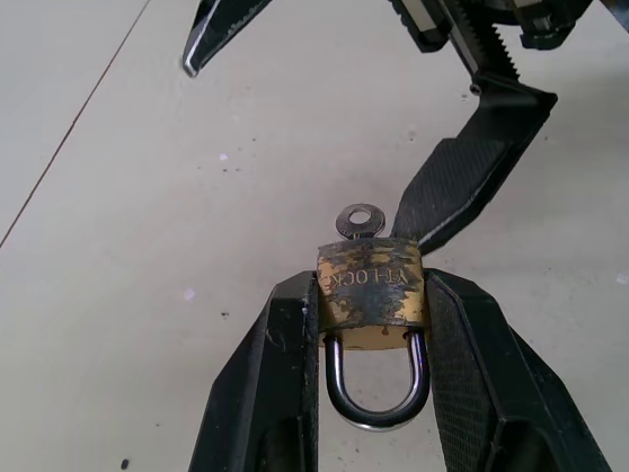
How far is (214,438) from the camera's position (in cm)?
6.0

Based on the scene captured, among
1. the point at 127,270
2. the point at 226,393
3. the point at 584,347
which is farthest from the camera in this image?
the point at 127,270

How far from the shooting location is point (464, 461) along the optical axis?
0.067 m

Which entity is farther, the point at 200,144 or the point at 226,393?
the point at 200,144

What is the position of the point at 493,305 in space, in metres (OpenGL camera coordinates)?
(0.031, -0.012, -0.076)

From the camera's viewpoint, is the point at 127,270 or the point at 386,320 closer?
the point at 386,320

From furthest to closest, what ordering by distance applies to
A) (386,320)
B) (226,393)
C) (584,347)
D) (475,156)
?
(584,347), (475,156), (386,320), (226,393)

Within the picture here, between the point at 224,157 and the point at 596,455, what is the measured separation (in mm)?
228

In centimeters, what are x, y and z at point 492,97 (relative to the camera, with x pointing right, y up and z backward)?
(5.8, 4.5, -14.4)

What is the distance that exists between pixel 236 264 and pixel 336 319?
0.119 metres

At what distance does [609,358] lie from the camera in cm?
16.5

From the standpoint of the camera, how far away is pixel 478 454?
0.062 metres

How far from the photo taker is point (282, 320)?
7.7 centimetres

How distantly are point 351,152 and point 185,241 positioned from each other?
101 millimetres

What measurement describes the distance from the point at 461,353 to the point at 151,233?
18.2 centimetres

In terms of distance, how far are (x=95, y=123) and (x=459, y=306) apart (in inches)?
10.87

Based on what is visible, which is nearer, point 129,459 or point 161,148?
point 129,459

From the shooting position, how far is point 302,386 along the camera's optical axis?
0.209 feet

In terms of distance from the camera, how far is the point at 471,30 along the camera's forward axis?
0.437 ft

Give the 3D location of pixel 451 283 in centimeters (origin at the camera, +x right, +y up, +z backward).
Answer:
(2.7, -0.9, -8.8)

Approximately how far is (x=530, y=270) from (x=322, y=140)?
0.430 feet

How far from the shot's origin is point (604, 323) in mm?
174

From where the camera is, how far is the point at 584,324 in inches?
6.88
